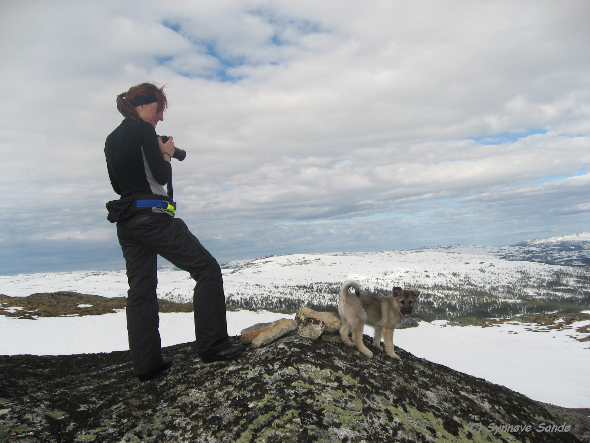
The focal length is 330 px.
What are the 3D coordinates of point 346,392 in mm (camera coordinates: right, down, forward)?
(680, 2263, 4414)

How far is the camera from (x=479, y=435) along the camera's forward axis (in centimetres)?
429

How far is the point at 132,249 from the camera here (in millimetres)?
5461

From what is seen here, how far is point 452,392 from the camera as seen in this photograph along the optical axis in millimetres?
5082

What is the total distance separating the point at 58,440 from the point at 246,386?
2054mm

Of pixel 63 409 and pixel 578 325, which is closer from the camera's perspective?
pixel 63 409

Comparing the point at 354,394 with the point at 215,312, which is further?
the point at 215,312

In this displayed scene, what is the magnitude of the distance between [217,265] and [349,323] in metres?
3.20

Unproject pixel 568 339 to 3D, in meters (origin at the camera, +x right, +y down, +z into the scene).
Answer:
(32.30, 13.87, 39.41)

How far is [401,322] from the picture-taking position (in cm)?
820

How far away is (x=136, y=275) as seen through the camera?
5414mm

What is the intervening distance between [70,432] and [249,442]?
193 centimetres

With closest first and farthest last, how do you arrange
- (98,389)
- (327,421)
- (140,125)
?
(327,421)
(98,389)
(140,125)

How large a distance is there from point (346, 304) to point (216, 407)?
3860 mm

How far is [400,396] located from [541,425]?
221 centimetres

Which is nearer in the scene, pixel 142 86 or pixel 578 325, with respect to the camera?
pixel 142 86

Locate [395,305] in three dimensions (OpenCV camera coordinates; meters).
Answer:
(2.45, 2.05, 8.19)

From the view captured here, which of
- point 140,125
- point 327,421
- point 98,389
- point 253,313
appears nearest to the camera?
point 327,421

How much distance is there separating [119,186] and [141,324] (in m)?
2.50

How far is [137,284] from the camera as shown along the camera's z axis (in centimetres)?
537

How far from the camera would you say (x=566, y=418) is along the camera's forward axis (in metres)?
5.67

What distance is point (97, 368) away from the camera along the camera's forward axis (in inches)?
230

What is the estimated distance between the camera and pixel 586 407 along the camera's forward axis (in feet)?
50.7
